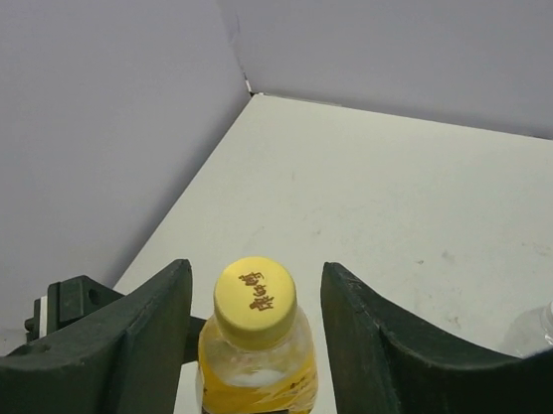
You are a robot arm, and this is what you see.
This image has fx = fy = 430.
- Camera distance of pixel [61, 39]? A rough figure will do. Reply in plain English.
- In camera coordinates, pixel [61, 39] has a depth of 561 millimeters.
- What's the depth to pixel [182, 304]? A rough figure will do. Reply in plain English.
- Pixel [182, 304] appears at a camera distance of 129 millimeters.
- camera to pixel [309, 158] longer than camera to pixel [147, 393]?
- Yes.
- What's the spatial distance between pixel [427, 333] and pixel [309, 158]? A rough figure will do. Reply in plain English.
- Straight-line distance, pixel [427, 333] to pixel [309, 158]: 724 millimeters.
